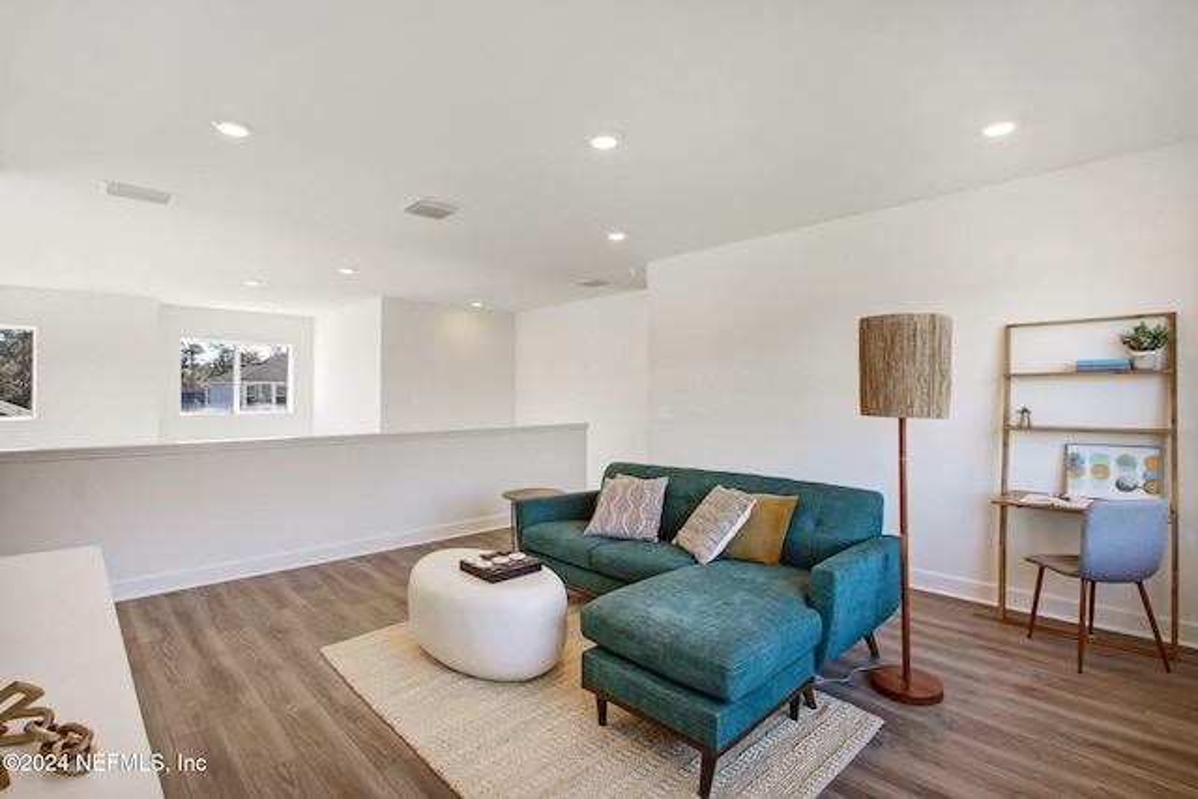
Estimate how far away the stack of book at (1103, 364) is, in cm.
312.1
